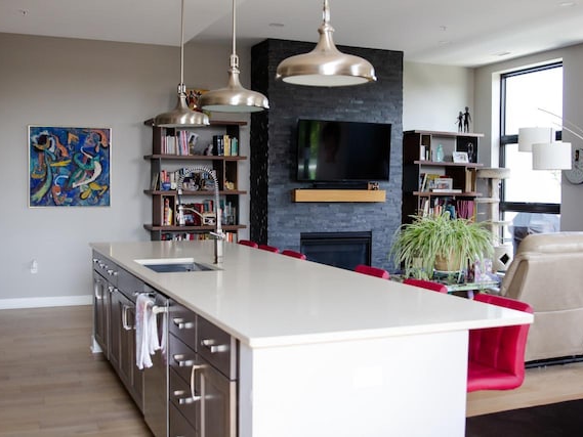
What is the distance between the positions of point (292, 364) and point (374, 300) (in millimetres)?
724

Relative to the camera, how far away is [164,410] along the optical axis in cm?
334

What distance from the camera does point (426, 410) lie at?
250cm

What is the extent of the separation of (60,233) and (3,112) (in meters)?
1.43

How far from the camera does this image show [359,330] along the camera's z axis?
7.51ft

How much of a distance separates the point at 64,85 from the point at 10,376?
12.4 ft

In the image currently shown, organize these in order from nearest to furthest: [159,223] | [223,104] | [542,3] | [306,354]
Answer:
[306,354], [223,104], [542,3], [159,223]

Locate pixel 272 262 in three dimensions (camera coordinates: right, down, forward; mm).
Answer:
(-121, 274, 4307)

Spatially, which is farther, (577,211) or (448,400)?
(577,211)

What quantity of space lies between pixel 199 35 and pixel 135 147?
1.46 m

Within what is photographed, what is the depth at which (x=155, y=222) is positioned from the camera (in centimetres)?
782

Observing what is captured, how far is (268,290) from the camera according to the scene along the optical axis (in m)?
3.13

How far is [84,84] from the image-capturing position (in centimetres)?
769

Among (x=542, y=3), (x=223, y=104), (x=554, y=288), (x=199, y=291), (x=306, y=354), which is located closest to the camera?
(x=306, y=354)

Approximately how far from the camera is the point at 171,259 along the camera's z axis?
4420 mm

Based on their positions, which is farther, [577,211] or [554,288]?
[577,211]

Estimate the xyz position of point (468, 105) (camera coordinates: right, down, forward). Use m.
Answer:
(2.50, -1.59, 9.72)

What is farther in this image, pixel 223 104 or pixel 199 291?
pixel 223 104

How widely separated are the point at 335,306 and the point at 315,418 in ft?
1.73

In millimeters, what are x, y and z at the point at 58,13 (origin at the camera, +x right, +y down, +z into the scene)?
(-2131, -1878, 6367)

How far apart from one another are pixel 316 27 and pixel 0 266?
4.24 meters

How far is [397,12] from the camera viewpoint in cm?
672

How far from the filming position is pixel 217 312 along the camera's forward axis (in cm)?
253
